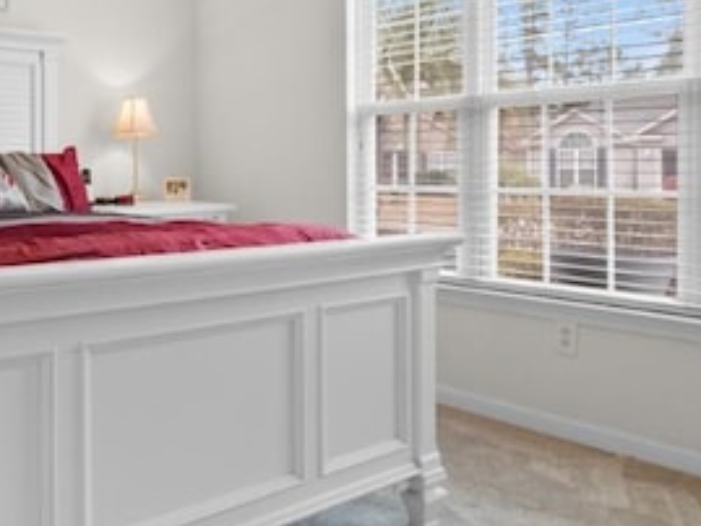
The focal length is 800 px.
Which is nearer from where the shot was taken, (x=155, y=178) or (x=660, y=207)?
(x=660, y=207)

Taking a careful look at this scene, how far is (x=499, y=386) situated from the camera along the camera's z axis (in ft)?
11.3

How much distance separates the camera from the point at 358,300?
2.10m

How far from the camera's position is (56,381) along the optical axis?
1.46 m

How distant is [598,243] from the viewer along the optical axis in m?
3.22

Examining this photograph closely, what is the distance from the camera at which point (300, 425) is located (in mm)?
1963

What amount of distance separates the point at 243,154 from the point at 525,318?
1.72 meters

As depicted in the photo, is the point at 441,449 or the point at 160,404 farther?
the point at 441,449

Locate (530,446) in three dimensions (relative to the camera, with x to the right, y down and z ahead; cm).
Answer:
(59, 63, 316)

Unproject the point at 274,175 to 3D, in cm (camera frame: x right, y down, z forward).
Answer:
(-40, -45, 417)

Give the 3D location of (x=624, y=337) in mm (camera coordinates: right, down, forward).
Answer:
(904, 237, 3129)

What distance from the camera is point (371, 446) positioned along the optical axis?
2.19m

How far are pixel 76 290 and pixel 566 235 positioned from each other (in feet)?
7.38

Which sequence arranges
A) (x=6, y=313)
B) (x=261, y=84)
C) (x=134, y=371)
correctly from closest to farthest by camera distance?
(x=6, y=313) → (x=134, y=371) → (x=261, y=84)

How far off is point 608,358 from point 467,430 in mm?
563

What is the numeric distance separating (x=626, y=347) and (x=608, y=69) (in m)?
0.98

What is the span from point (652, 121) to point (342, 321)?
157cm

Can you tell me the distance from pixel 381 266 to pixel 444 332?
1.50 meters

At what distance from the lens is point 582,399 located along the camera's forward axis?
3.23 m

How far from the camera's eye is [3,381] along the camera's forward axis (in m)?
1.38

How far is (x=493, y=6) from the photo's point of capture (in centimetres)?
336

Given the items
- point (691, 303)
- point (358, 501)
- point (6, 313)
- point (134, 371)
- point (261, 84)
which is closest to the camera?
point (6, 313)

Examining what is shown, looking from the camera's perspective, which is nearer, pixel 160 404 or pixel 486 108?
pixel 160 404
